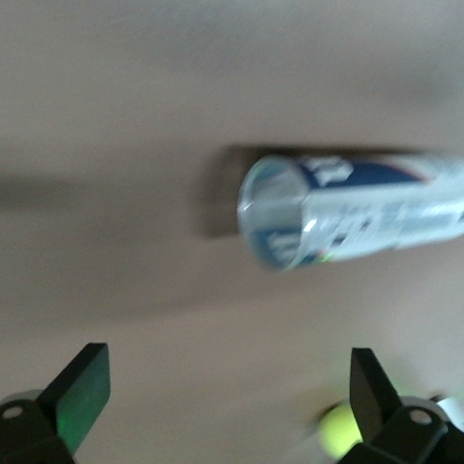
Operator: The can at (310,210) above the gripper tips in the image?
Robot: Yes.
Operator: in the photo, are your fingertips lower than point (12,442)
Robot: No.
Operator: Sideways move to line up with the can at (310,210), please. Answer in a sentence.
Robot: To line the gripper up with the can at (310,210), it needs to move 4.4 cm to the right.
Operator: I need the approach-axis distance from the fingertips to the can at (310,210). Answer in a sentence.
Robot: The can at (310,210) lies ahead of the gripper tips, along the gripper axis, by 9.4 cm.
